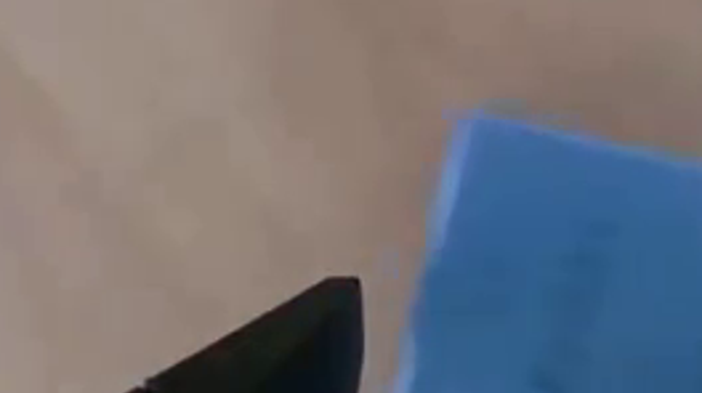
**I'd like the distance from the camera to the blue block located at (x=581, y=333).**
Close to 0.108 m.

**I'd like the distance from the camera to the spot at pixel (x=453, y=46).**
Close to 0.135 m.

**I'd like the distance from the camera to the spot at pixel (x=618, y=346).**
Close to 0.107 m.

